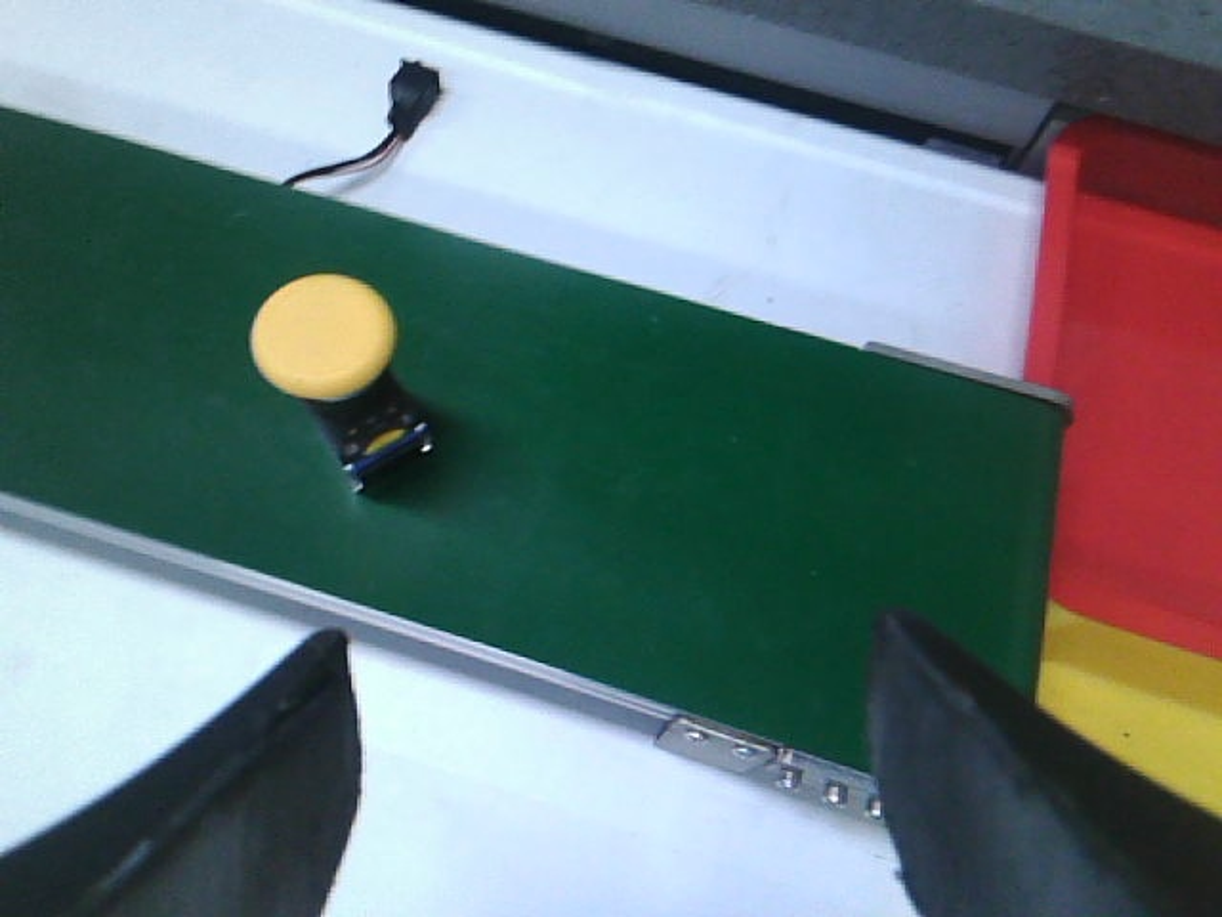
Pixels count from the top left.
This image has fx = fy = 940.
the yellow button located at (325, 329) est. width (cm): 4
